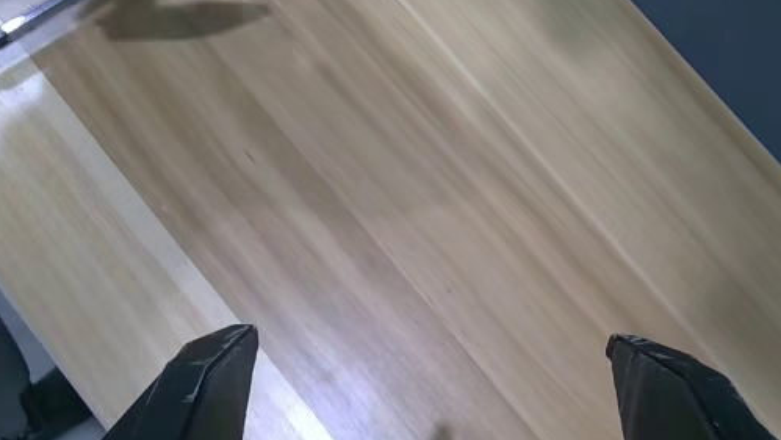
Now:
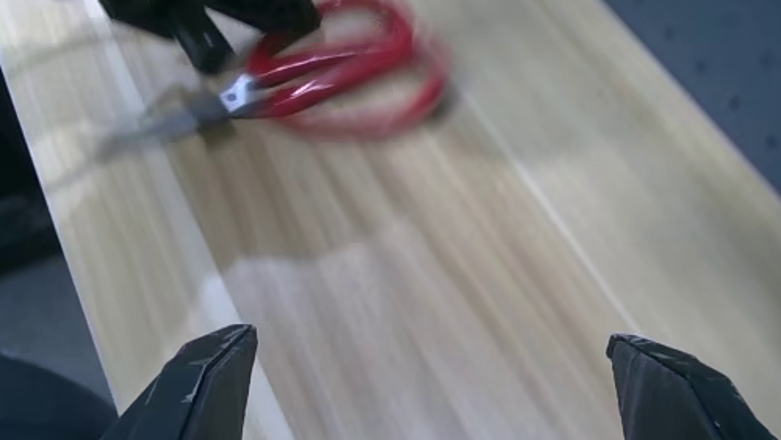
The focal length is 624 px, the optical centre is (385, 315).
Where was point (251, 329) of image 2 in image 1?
on the gripper
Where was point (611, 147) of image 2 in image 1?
out of view
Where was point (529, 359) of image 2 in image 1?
[315, 50]
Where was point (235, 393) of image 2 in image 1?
on the gripper
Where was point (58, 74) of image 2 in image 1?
out of view
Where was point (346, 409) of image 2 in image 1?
[141, 110]
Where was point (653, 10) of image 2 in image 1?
out of view
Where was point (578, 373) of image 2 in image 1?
[362, 58]
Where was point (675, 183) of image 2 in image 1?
out of view
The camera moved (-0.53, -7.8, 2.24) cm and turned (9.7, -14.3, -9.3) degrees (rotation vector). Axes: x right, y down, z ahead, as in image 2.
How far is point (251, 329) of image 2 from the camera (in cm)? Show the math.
Same point in image 1: it moves with the camera, so can't triangulate
Depth by eye ≈ 12.3 cm
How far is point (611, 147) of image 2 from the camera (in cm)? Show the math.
Same point in image 1: out of view, so can't triangulate
Depth by eye ≈ 28.6 cm
